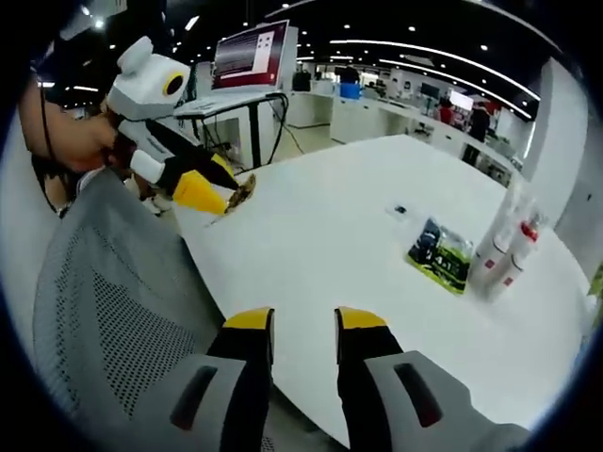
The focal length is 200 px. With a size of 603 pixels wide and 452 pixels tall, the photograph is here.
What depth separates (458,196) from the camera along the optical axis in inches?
18.42

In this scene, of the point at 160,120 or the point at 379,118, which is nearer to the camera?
the point at 160,120

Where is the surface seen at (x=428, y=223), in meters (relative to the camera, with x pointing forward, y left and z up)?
(0.349, -0.254, -0.003)

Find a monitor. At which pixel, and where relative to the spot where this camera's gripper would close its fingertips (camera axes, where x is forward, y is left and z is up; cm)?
(250, 56), offset (31.9, 17.8, 57.8)

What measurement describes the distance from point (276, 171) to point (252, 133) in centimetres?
35.8

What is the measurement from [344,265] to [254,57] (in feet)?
2.046

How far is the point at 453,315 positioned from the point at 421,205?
277mm

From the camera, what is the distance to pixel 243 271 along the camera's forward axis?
25.7 centimetres

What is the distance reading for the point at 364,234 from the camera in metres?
0.326

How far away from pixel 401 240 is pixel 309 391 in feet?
0.904

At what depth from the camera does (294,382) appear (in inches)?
6.04

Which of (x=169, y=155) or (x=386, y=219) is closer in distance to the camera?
(x=169, y=155)

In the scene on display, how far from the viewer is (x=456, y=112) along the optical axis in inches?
117.78

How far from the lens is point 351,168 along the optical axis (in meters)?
0.524

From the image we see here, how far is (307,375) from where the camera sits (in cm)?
16.0

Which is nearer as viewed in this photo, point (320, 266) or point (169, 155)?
point (169, 155)

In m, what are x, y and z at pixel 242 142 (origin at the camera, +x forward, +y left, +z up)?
(1.832, 0.612, 0.803)

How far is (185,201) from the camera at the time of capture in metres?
0.149
